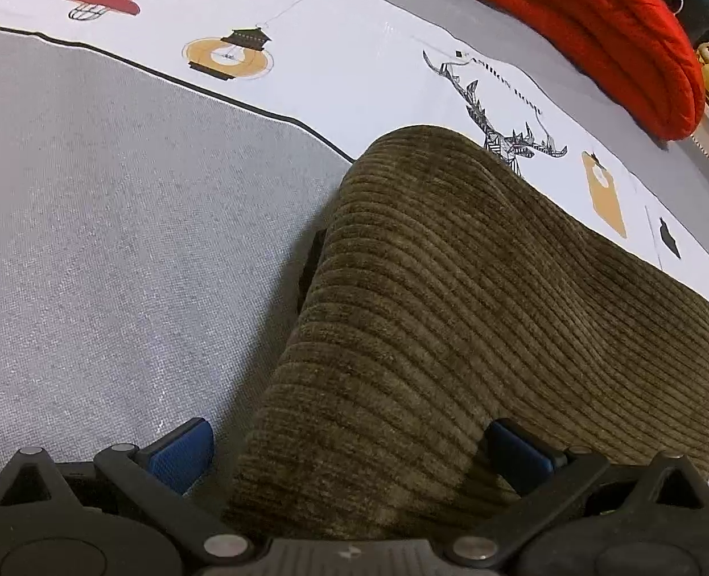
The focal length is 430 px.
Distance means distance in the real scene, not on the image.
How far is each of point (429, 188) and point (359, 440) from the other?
0.100 meters

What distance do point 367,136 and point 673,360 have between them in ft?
0.801

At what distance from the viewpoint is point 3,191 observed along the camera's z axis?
0.156 metres

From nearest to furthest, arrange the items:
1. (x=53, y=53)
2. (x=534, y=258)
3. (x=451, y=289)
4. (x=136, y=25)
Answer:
(x=451, y=289) < (x=534, y=258) < (x=53, y=53) < (x=136, y=25)

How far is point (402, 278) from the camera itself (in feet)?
0.452

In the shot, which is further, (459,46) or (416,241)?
(459,46)

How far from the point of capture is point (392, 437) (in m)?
0.115

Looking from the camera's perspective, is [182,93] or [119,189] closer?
[119,189]

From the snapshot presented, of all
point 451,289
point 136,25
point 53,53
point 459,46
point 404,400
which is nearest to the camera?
point 404,400

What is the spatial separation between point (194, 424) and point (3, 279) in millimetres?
116

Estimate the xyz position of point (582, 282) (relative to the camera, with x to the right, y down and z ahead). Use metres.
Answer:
(0.113, -0.005, 0.189)

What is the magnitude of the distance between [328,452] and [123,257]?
0.428 ft

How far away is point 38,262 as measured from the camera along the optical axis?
152mm

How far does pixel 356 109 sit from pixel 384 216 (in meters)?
0.169

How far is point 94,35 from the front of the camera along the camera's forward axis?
22.3cm

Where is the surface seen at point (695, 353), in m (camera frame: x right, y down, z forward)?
(0.221, 0.037, 0.207)

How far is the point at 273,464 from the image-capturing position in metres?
0.103

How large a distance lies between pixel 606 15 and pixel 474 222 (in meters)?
0.724

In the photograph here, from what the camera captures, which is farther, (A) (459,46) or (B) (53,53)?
(A) (459,46)

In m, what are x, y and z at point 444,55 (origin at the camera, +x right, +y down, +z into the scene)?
(0.096, -0.251, 0.400)

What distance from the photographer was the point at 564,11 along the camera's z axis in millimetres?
588

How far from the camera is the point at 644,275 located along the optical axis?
0.202 meters

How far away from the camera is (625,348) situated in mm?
190
